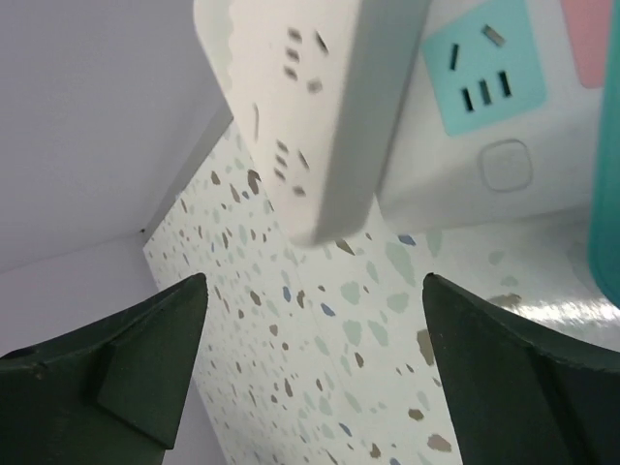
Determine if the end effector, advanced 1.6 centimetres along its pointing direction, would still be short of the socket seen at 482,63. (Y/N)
Y
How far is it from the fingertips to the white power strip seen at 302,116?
roughly 63 millimetres
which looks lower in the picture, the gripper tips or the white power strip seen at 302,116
the gripper tips
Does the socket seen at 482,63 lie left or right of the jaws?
right
